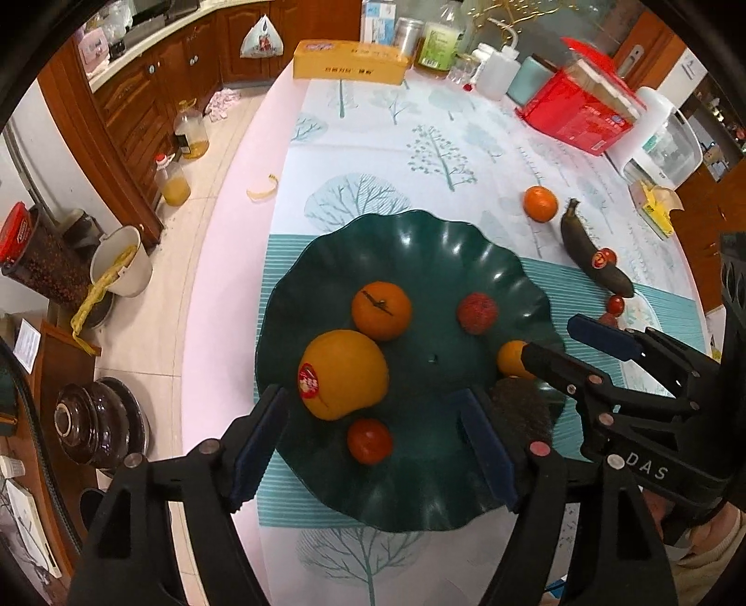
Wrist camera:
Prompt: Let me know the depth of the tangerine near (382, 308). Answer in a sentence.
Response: From where the picture was taken, the tangerine near (382, 308) is about 17.8 cm away.

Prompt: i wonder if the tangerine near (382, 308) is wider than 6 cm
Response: Nope

